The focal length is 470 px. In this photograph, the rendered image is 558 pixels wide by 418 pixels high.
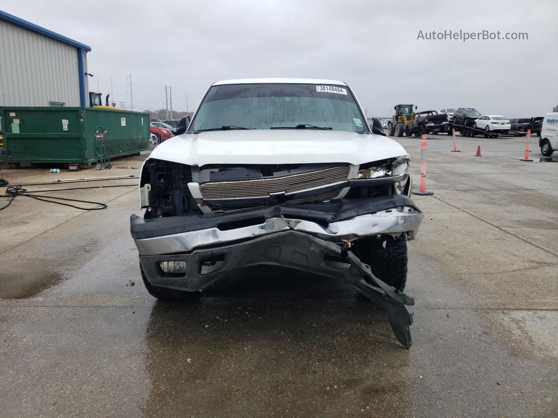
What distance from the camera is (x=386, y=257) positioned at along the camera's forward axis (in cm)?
347

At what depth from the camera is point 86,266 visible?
4945 millimetres

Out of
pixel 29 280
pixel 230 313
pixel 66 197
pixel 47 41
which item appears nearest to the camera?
pixel 230 313

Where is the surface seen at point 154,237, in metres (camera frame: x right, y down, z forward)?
(-0.80, 0.18, 3.03)

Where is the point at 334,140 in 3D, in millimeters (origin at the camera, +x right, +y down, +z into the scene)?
(431, -532, 3615)

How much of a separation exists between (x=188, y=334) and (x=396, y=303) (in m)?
1.49

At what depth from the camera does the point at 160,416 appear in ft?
8.02

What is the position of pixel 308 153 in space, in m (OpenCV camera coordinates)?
(0.20, -0.38, 3.16)

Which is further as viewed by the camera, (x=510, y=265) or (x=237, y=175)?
(x=510, y=265)

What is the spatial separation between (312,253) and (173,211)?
1.12 m

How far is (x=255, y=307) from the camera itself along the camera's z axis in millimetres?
3818

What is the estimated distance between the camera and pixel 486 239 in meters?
5.88

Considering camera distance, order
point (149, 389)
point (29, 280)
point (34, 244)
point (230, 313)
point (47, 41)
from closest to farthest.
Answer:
point (149, 389)
point (230, 313)
point (29, 280)
point (34, 244)
point (47, 41)

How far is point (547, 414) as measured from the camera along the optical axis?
8.01 feet

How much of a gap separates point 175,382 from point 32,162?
1276 centimetres

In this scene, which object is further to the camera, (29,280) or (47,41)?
(47,41)

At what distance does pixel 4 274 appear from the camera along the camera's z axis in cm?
467

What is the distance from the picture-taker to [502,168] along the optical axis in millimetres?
14219

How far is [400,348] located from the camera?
315 cm

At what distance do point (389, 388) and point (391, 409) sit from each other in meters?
0.20

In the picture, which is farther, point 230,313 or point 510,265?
point 510,265

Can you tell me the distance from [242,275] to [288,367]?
1715 mm

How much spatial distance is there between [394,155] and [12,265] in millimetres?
4130
